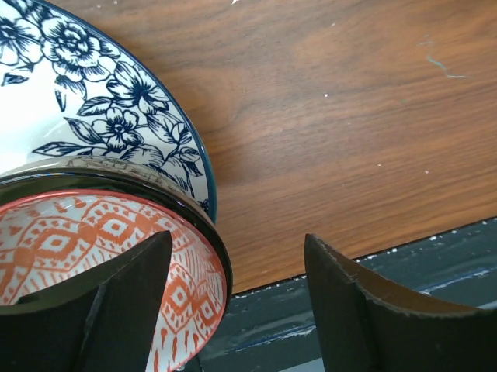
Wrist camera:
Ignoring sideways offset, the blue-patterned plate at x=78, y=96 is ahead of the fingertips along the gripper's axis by 6.1 cm.
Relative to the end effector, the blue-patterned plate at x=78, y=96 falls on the left.
